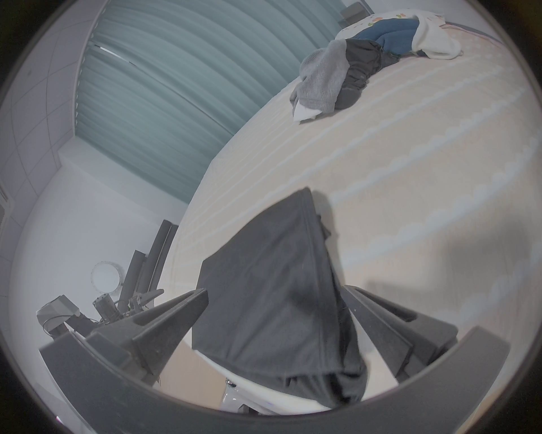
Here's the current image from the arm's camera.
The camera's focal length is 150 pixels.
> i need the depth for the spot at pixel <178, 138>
In this image, the depth of the spot at pixel <178, 138> is roughly 1443 millimetres.
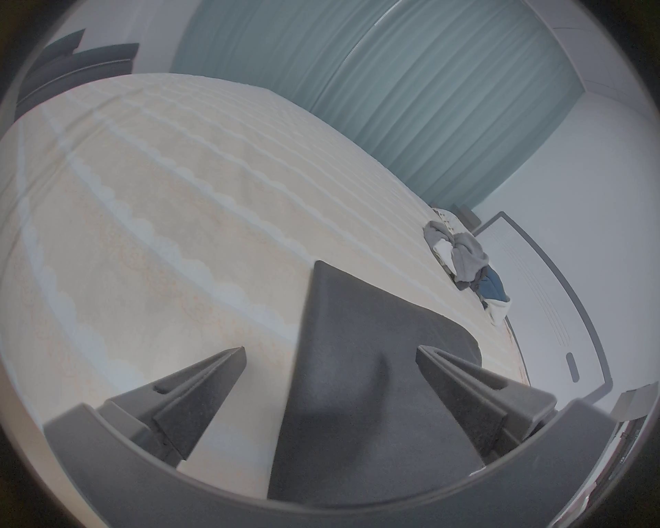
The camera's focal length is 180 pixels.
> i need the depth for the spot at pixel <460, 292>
In this image, the depth of the spot at pixel <460, 292> is roughly 429 millimetres.
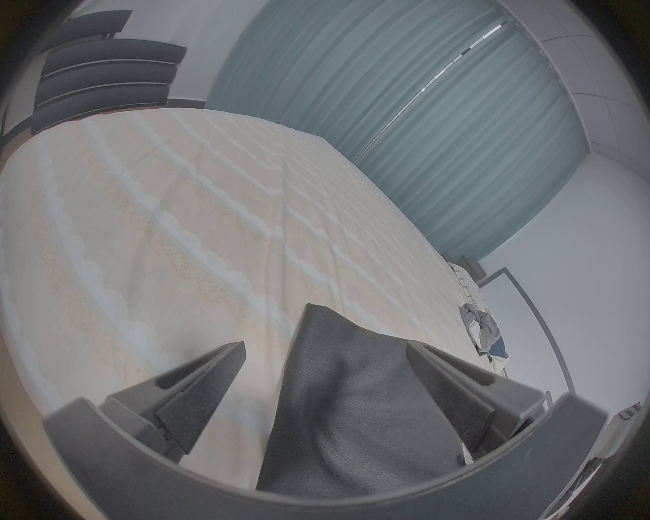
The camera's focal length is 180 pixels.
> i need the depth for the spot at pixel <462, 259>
In this image, the depth of the spot at pixel <462, 259> is roughly 1644 millimetres.
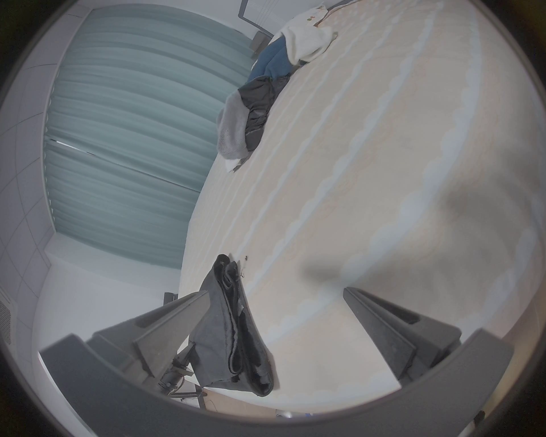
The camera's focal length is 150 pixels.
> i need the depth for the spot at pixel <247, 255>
In this image, the depth of the spot at pixel <247, 255> is roughly 223 millimetres.
